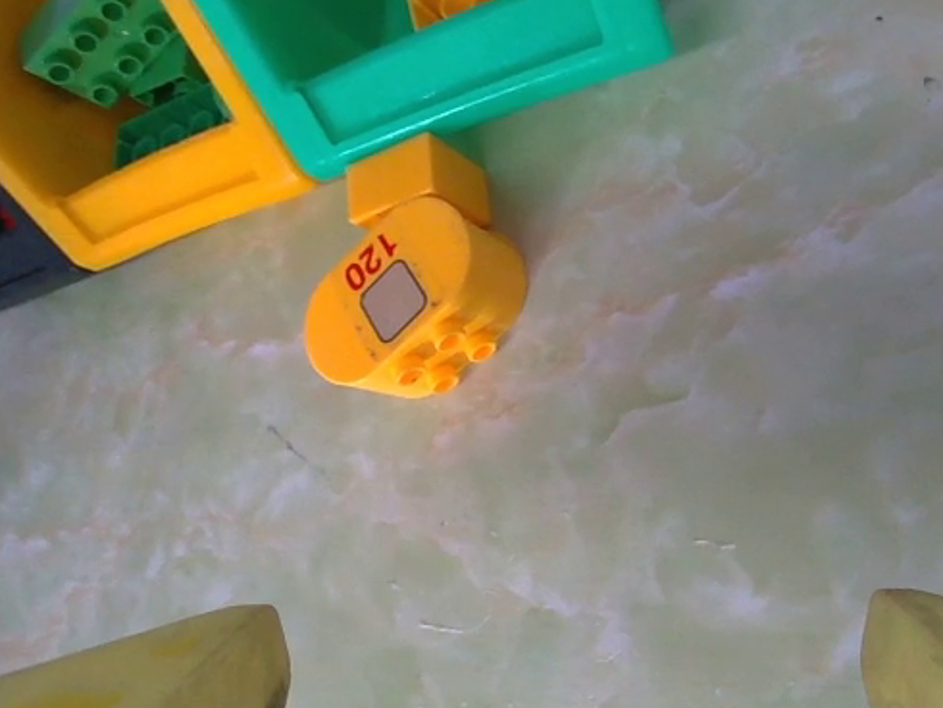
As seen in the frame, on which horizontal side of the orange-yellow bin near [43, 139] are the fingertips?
right
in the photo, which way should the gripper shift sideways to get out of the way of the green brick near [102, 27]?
right
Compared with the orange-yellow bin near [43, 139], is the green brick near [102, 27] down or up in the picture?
up
